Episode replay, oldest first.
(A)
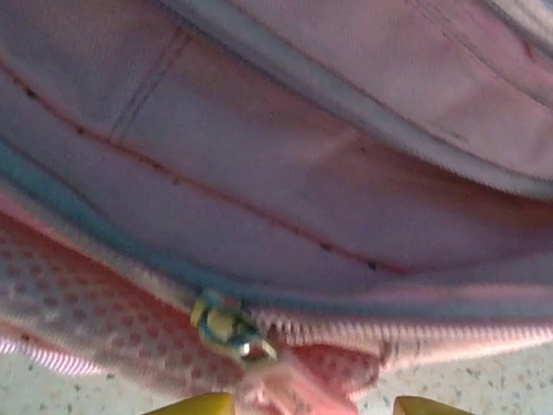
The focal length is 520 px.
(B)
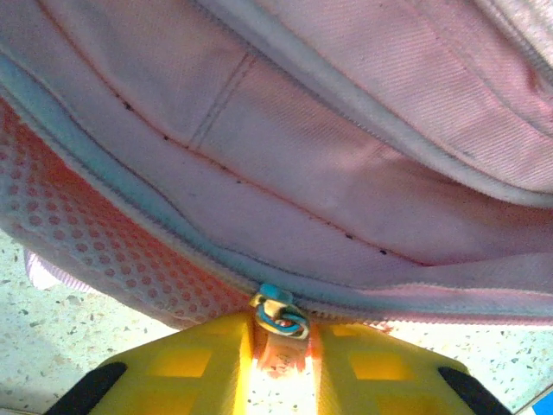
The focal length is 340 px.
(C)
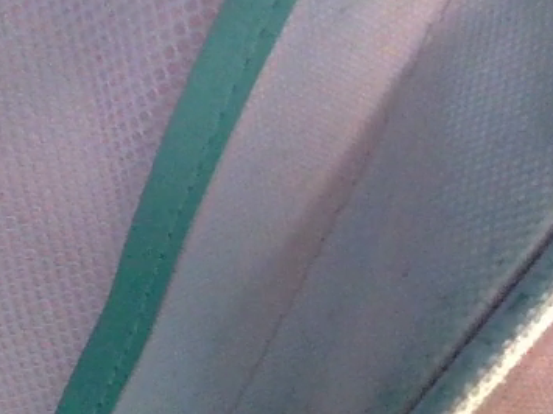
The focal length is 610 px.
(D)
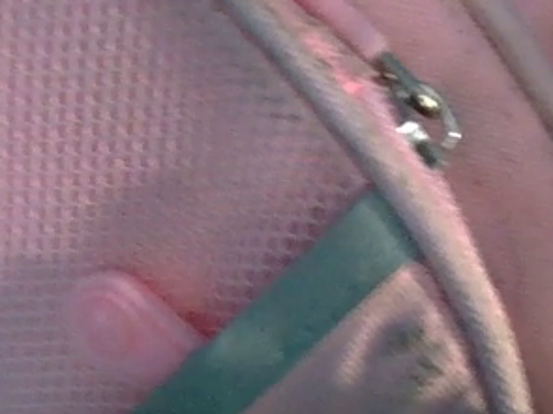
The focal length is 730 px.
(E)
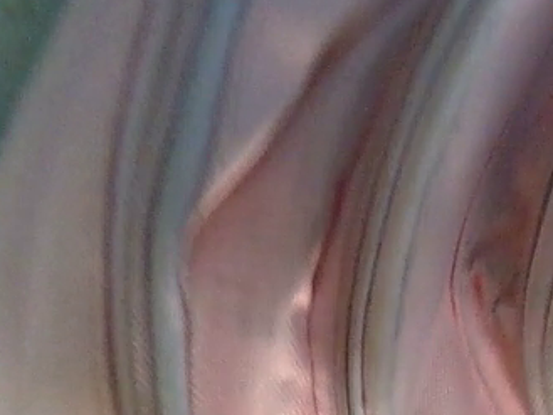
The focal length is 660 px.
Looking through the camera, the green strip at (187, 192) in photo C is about 95 millimetres away.
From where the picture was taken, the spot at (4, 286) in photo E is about 124 millimetres away.
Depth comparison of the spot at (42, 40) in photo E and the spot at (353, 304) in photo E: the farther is the spot at (42, 40) in photo E.
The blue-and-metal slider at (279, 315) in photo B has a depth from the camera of 81 millimetres.
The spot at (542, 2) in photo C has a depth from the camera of 78 millimetres.
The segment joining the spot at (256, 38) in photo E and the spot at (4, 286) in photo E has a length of 66 millimetres.
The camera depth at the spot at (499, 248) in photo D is 97 millimetres.
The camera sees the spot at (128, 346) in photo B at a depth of 136 millimetres.
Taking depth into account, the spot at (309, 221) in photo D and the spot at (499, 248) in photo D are 29 millimetres apart.
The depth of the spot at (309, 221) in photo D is 86 millimetres.
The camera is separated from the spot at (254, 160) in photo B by 87 millimetres.
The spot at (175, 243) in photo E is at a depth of 108 millimetres.
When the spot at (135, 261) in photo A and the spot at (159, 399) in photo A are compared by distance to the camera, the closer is the spot at (135, 261) in photo A.
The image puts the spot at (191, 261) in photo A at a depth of 109 millimetres.
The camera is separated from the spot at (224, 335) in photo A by 105 millimetres.
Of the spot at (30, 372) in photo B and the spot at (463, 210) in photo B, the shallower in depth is the spot at (463, 210) in photo B.
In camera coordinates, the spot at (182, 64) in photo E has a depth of 108 millimetres.
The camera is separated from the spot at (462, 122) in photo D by 97 millimetres.
